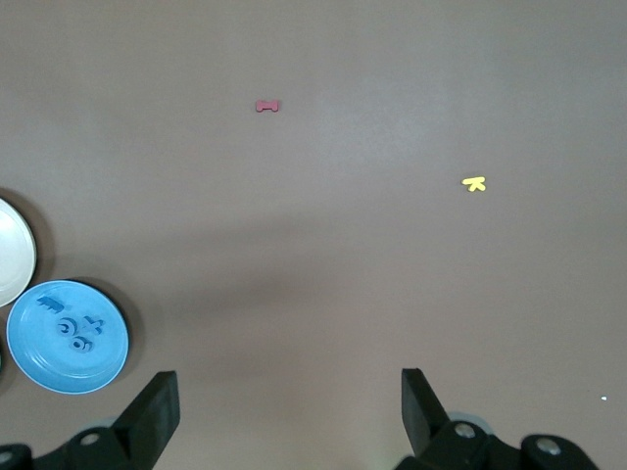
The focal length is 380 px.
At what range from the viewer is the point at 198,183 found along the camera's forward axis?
0.602 m

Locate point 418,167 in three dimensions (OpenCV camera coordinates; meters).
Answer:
(0.161, -0.108, 0.593)

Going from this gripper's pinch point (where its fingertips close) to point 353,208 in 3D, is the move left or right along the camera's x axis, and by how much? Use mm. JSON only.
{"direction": "right", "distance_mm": 70}

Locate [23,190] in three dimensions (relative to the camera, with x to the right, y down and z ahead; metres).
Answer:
(-0.473, -0.075, 0.607)

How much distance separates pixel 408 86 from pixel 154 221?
452 mm

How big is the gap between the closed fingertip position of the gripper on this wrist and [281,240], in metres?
0.456

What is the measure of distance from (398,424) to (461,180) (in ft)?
1.426

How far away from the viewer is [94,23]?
0.565 m

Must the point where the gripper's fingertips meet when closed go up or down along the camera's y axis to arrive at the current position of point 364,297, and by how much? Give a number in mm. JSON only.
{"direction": "down", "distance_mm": 40}

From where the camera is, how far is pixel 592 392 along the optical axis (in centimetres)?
65.1

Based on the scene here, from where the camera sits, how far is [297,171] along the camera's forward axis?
59.6cm

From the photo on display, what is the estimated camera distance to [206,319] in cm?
63.9

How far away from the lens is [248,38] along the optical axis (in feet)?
1.853

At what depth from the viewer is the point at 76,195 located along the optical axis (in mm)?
607

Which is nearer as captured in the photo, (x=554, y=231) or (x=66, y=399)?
(x=554, y=231)

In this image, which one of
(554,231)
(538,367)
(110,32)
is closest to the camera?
(110,32)

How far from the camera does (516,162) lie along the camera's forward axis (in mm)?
589

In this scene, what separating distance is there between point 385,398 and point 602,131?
55.3cm

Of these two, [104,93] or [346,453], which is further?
[346,453]

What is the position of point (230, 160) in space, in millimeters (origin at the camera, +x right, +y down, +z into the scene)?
(-133, -120, 595)

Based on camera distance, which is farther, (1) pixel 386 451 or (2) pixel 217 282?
(1) pixel 386 451

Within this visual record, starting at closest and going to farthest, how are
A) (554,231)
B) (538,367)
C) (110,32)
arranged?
(110,32) → (554,231) → (538,367)

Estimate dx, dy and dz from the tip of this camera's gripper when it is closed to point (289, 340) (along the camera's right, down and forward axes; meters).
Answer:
(-0.034, 0.116, 0.479)

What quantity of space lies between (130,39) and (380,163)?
423 millimetres

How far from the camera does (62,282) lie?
1.992ft

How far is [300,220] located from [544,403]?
532 millimetres

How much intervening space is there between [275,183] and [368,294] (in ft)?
0.773
